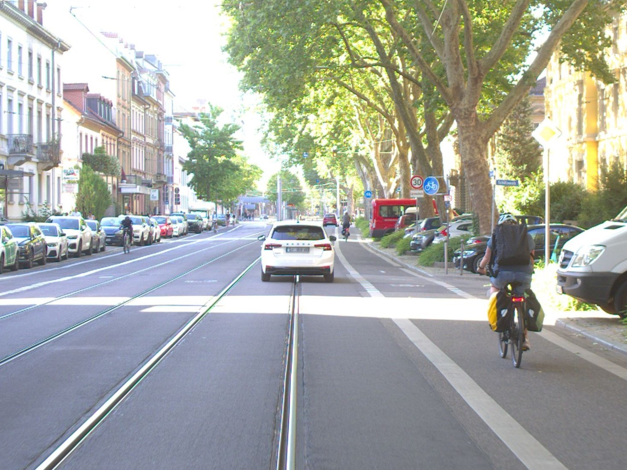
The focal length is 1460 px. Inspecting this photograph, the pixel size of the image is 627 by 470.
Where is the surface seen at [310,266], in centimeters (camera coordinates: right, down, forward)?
(-6, 71, 3317)

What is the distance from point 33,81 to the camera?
7970 centimetres

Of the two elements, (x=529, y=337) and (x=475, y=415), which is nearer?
(x=475, y=415)

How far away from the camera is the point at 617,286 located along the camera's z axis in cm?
2019

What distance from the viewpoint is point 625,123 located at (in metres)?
78.5

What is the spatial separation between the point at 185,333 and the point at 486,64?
2921 centimetres

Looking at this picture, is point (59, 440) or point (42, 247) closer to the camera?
point (59, 440)

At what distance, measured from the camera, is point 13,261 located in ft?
142

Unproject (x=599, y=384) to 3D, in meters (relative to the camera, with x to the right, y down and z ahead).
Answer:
(2.83, 1.47, 14.43)

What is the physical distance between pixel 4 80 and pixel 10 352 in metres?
56.8

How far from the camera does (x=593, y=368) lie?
15936 mm

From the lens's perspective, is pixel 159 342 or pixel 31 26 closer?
pixel 159 342

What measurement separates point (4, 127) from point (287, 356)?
191 feet

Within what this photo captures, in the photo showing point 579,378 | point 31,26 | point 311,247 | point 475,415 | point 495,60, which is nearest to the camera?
point 475,415

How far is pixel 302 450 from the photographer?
964 cm

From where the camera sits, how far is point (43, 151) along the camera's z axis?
7729 centimetres

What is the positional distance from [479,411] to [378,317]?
1041 centimetres

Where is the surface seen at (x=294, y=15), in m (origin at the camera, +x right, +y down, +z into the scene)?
(-0.59, -6.99, 46.67)

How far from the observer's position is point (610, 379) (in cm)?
1486

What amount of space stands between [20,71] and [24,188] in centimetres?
622

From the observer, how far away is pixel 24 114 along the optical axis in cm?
7799

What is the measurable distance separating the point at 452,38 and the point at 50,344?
33.3 m

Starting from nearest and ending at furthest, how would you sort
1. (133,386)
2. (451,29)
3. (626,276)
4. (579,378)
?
(133,386)
(579,378)
(626,276)
(451,29)
